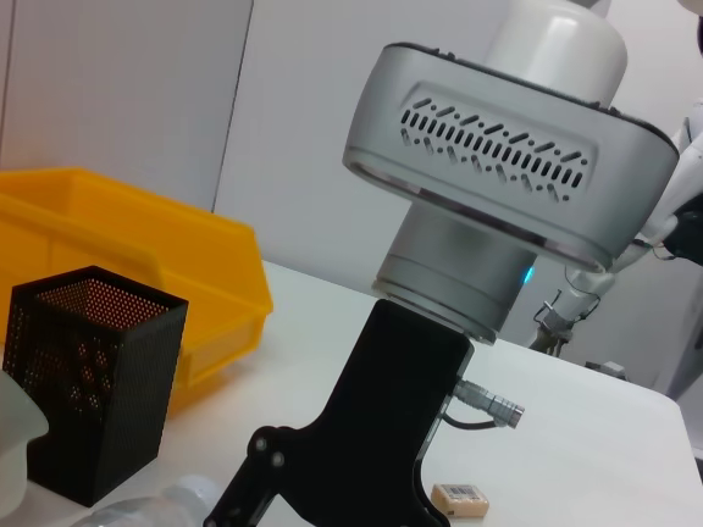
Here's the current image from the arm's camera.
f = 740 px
Is a right pan the correct fix for the eraser being off-centre?
yes
If the eraser slid sideways at a constant speed, which way, right or left, would get it out of the photo sooner?
right
